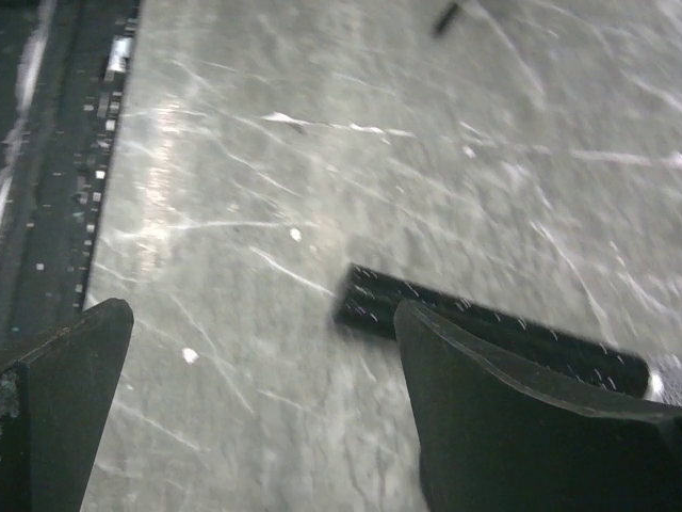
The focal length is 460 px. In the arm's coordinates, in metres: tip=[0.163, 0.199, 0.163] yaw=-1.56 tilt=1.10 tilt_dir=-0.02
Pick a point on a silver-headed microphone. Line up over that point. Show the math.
Silver-headed microphone: pixel (499, 330)
Going straight down, the gripper lands at: (259, 336)
Error right in the image ≈ 0.144 m
Error up in the image ≈ 0.002 m
Image right, in the arm's axes = (cos(yaw), sin(yaw)) = (cos(-1.56), sin(-1.56)) = (0.011, -1.000)
Image up, in the arm's axes = (-sin(yaw), cos(yaw)) = (1.000, 0.011)
Move = error right · image right + error up · image up = 0.144 · (0.011, -1.000) + 0.002 · (1.000, 0.011) = (0.004, -0.144) m
New position = tip + move = (0.163, 0.199) + (0.004, -0.144) = (0.167, 0.055) m
Distance to move = √(0.004² + (-0.144)²) = 0.144 m
Already lined up (within 0.02 m)? 0.144 ≥ 0.02, so no
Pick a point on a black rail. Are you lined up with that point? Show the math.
Black rail: pixel (46, 161)
Going straight down, the gripper lands at: (259, 336)
Error right in the image ≈ -0.150 m
Error up in the image ≈ 0.120 m
Image right, in the arm's axes = (cos(yaw), sin(yaw)) = (cos(-1.56), sin(-1.56)) = (0.011, -1.000)
Image up, in the arm's axes = (-sin(yaw), cos(yaw)) = (1.000, 0.011)
Move = error right · image right + error up · image up = -0.150 · (0.011, -1.000) + 0.120 · (1.000, 0.011) = (0.118, 0.151) m
New position = tip + move = (0.163, 0.199) + (0.118, 0.151) = (0.281, 0.350) m
Distance to move = √(0.118² + 0.151²) = 0.192 m
Lined up (within 0.02 m)? 0.192 ≥ 0.02, so no
